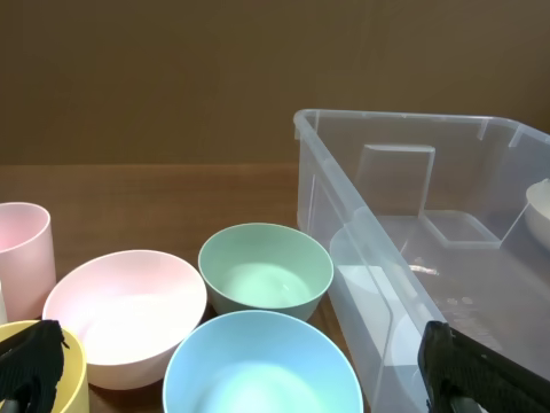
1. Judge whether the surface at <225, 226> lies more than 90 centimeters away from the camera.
No
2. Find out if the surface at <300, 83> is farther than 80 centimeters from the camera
No
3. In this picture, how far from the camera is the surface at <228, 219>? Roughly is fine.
47 centimeters
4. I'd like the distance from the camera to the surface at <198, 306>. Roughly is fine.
28 centimeters
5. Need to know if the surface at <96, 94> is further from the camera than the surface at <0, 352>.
Yes
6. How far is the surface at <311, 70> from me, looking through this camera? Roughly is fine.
57 centimeters
